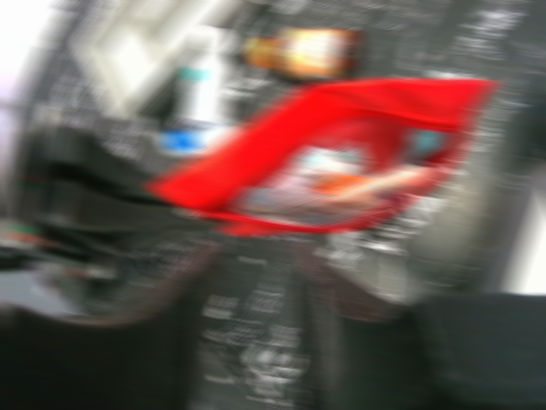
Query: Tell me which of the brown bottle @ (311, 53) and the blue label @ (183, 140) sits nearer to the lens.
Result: The brown bottle is closest.
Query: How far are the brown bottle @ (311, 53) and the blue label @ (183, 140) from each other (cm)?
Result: About 16.1 cm apart.
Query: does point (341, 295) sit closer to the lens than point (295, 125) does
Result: yep
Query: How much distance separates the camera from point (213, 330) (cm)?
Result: Looks like 36.9 cm.
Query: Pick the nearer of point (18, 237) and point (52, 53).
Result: Point (18, 237) sits closer.
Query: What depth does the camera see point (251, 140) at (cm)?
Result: That's 18.3 cm.
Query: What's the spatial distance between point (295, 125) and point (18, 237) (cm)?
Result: About 15.0 cm, straight-line.
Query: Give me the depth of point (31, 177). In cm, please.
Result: Maybe 16.5 cm.
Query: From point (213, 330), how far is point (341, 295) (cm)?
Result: It comes to 31.9 cm.
